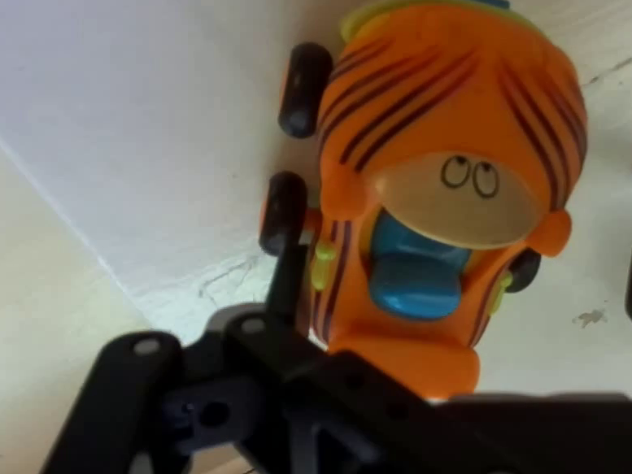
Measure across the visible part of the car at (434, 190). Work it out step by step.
Actual span ≈ 7.0 cm
Endpoints: (319, 168), (569, 217)
Span in pixels = √((569 - 319)² + (217 - 168)²) = 255 px
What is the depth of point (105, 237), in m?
0.213
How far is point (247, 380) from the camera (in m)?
0.109
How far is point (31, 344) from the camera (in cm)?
46.1
